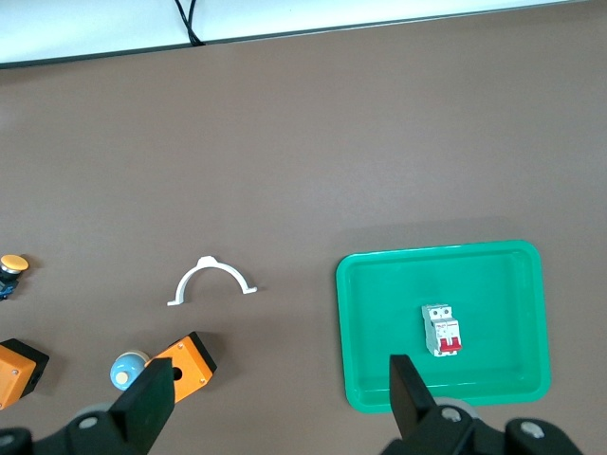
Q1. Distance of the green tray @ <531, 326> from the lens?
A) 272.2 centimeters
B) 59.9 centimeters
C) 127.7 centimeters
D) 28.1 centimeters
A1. B

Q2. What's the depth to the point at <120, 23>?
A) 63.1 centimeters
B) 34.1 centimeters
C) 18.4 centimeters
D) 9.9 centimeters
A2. A

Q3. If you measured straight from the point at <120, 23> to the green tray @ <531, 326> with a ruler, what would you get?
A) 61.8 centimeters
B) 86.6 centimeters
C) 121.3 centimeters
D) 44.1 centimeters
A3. B

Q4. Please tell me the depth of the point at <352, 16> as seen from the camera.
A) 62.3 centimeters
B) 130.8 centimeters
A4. A

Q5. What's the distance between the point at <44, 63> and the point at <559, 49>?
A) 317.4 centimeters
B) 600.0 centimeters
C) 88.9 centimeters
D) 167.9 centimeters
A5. C

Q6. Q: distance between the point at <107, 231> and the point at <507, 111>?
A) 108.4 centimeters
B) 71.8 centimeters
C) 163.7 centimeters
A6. B

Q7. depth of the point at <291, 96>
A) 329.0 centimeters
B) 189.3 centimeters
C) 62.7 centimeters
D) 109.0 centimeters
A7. C

